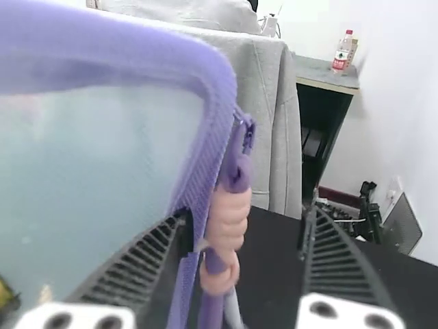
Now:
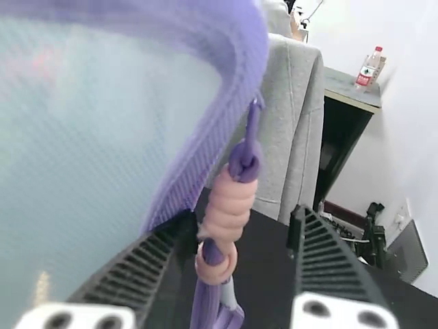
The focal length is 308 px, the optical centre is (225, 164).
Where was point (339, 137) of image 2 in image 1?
[323, 123]
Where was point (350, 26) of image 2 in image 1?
[319, 13]
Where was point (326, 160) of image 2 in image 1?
[315, 147]
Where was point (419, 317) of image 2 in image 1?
[407, 280]
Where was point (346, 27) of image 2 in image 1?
[316, 15]
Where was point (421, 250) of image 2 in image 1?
[415, 221]
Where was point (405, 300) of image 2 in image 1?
[392, 266]
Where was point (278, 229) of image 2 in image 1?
[265, 217]
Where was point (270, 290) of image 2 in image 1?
[263, 274]
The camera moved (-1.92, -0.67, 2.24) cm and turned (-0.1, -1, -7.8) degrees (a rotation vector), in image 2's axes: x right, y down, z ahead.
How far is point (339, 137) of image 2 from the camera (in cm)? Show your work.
Match in image 1: (323, 123)
Lens distortion: small
Without the rotation = (323, 123) rotated by (0.1, 1, 7.8) degrees = (334, 136)
Shift in x = 334 − 339 = -5 px, too small to triangulate
Depth by eye ≈ 176.5 cm
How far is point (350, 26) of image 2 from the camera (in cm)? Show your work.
Match in image 1: (319, 13)
Lens distortion: small
Without the rotation = (319, 13) rotated by (0.1, 1, 7.8) degrees = (345, 26)
Shift in x = 345 − 350 = -5 px, too small to triangulate
Depth by eye ≈ 175.8 cm
